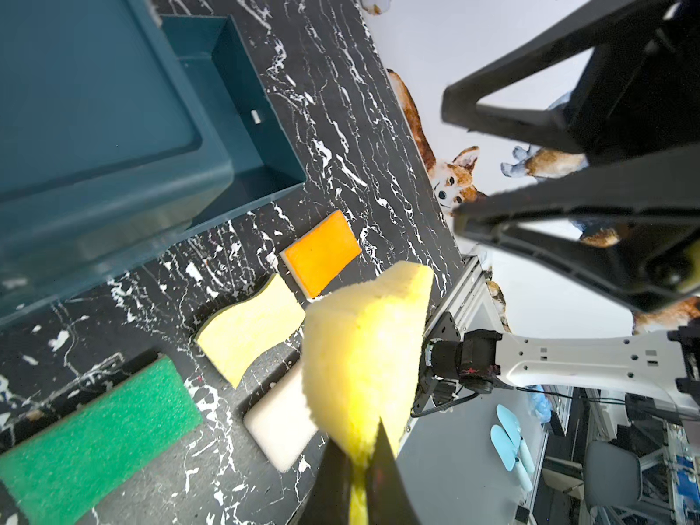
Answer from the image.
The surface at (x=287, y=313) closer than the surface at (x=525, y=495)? Yes.
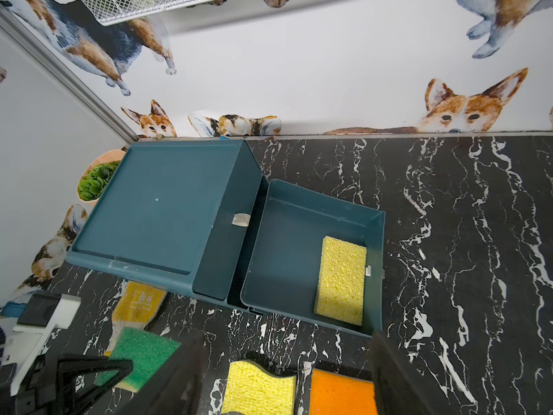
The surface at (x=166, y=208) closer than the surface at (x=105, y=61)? Yes.
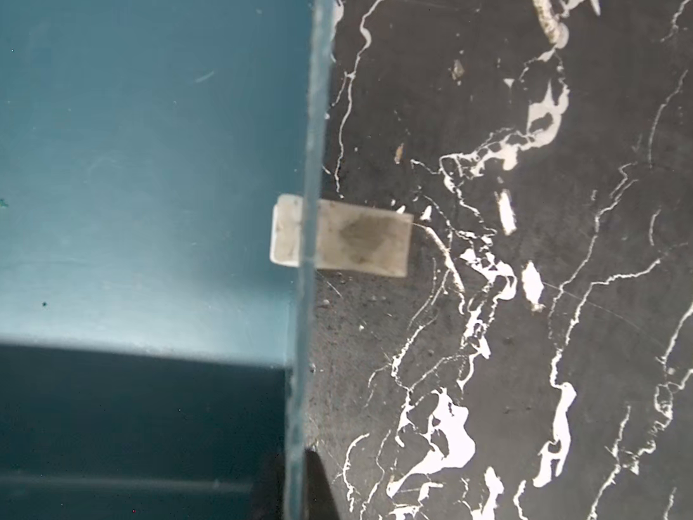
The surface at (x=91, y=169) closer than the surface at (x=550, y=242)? Yes.
